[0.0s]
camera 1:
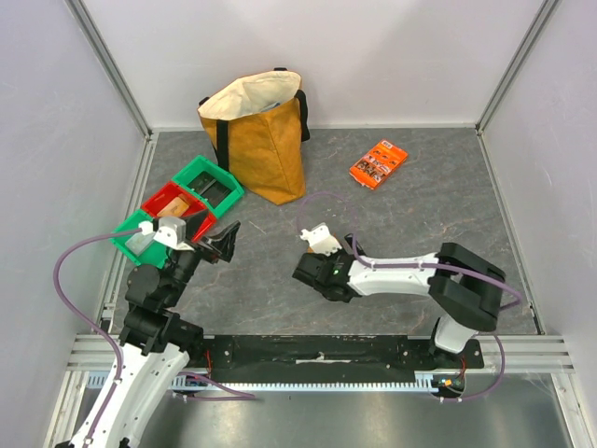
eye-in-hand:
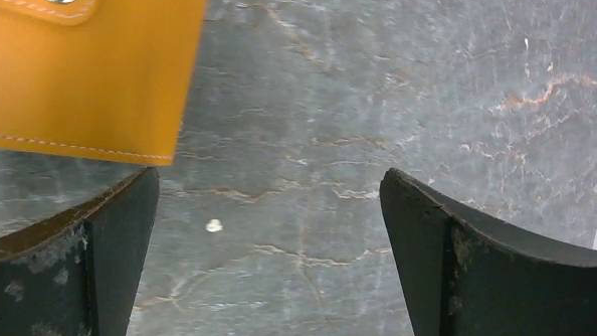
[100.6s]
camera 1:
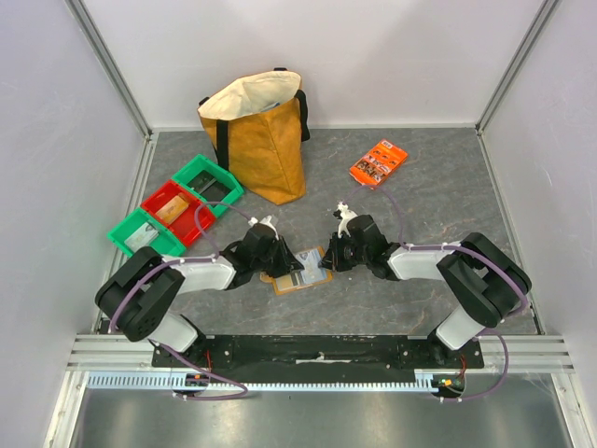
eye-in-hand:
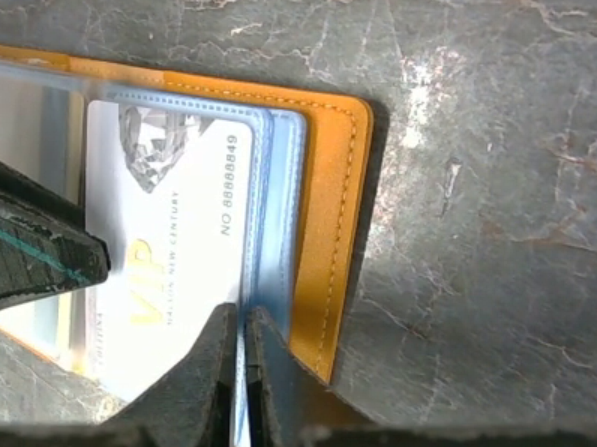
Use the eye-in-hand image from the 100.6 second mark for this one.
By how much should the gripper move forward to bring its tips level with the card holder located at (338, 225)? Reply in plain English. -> The card holder located at (338, 225): 1.0 cm.
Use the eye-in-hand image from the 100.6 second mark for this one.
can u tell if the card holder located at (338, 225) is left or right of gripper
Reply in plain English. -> Looks like right.
